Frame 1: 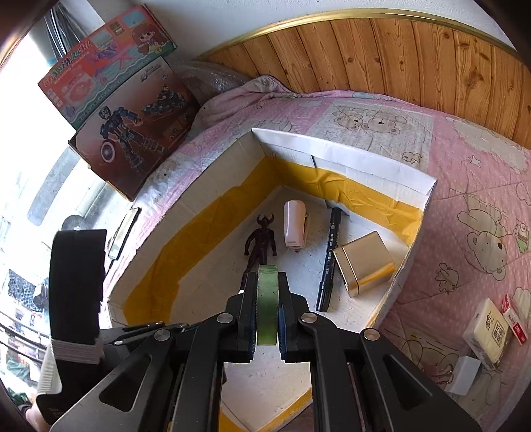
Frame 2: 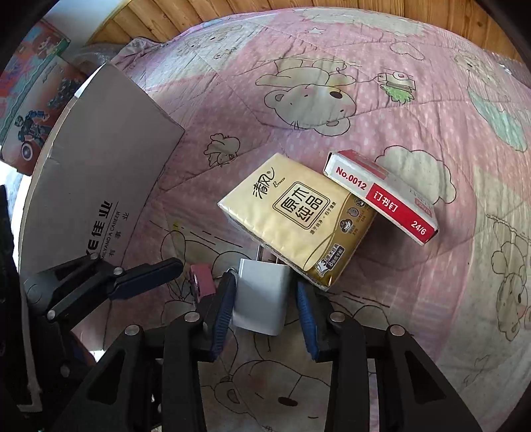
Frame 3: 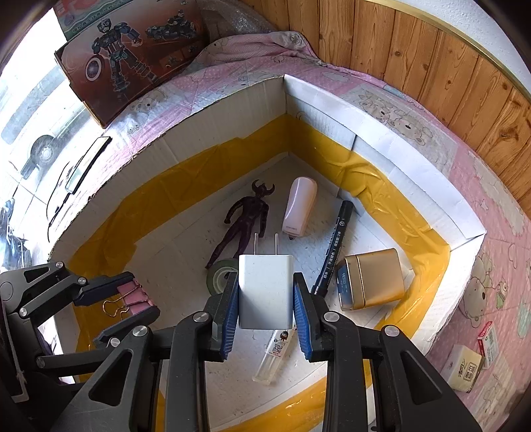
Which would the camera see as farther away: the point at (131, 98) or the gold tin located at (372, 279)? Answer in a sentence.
That's the point at (131, 98).
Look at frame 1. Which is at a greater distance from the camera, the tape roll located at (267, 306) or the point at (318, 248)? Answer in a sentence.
The point at (318, 248) is deeper.
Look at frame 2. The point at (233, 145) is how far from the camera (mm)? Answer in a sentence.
I'd say 165 mm.
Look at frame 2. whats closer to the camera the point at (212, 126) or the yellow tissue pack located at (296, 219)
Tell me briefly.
Closer: the yellow tissue pack located at (296, 219)
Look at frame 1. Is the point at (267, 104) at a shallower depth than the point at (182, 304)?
No
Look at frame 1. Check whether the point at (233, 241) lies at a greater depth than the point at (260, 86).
No
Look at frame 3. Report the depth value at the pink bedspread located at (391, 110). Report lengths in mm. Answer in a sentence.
That's 304 mm.
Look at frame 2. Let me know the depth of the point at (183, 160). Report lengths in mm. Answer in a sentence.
The point at (183, 160) sits about 183 mm away.
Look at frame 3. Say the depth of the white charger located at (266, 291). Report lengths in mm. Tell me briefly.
Close to 104 mm.
